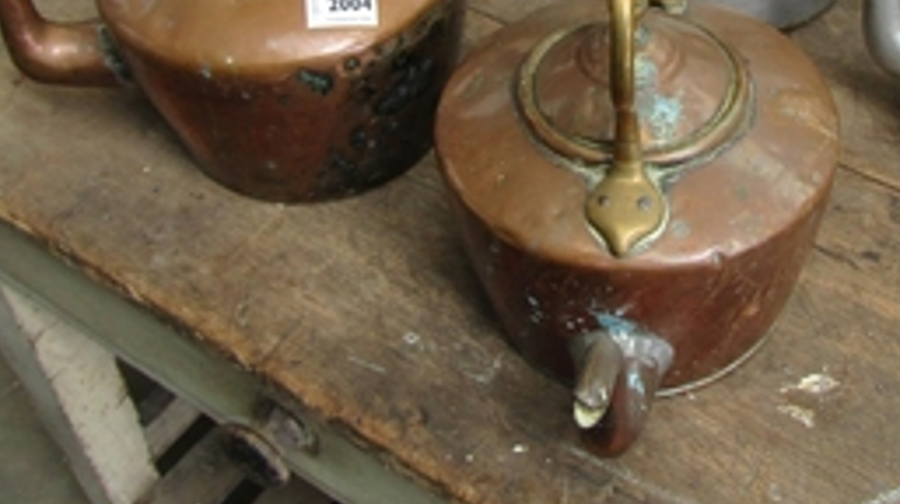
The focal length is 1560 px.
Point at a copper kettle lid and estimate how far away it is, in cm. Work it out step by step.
Location: (663, 92)
Opposite edges: (520, 92), (747, 89)
Apparent span = sqrt((747 - 520)^2 + (92 - 89)^2) = 227 px
True span ≈ 10.7 cm
Depth = focal length * true span / apparent span = 1560 * 10.7 / 227 = 73.5 cm
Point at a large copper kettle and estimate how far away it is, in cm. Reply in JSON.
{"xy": [639, 162], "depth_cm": 69.6}
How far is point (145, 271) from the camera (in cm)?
86.0
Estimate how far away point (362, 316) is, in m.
0.838
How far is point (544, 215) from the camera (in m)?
0.706
